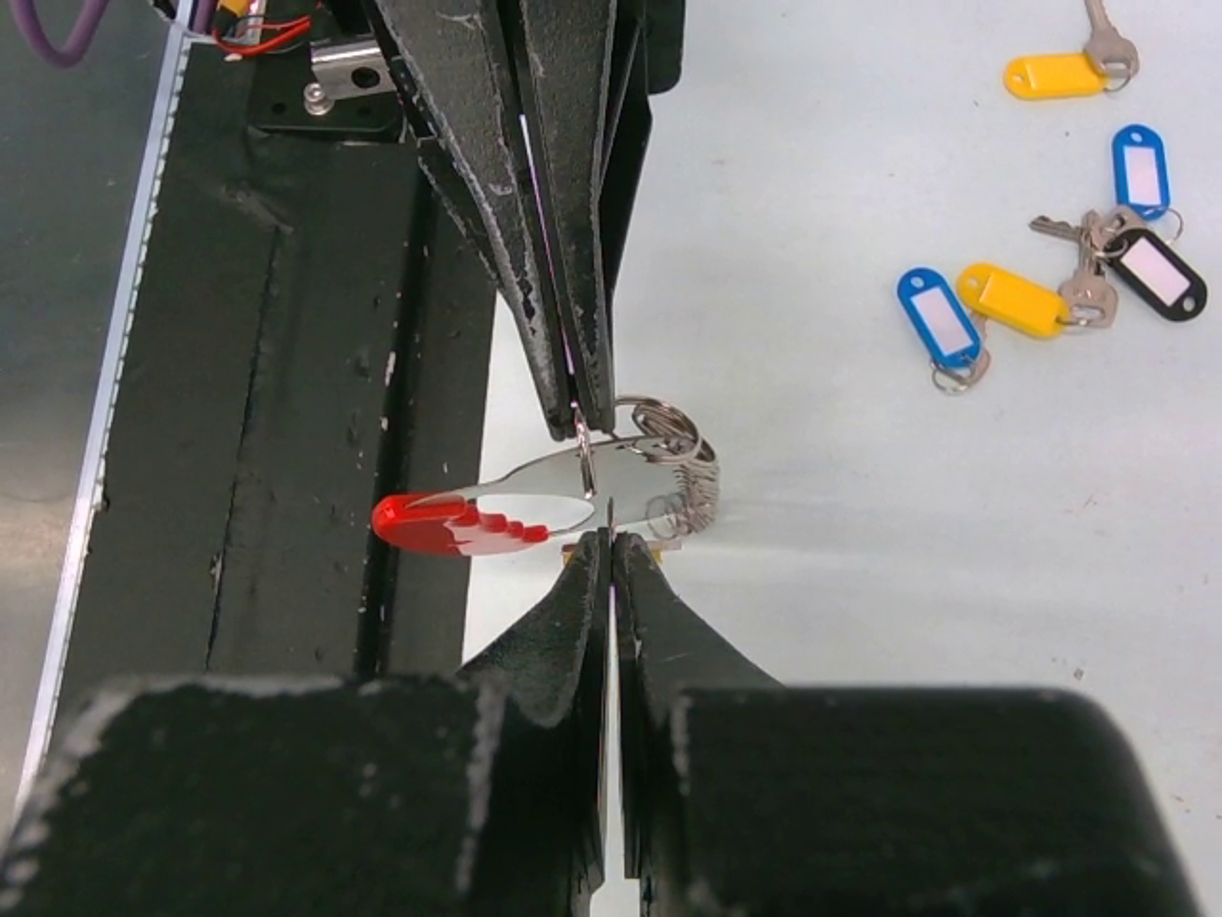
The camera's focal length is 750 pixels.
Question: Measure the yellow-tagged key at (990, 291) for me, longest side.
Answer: 48 mm

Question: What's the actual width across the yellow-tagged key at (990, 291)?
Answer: 21 mm

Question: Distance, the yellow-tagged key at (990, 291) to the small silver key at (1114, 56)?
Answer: 136 mm

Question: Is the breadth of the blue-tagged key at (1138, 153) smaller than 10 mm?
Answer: no

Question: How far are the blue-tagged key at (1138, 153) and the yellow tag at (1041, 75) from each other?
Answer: 56 mm

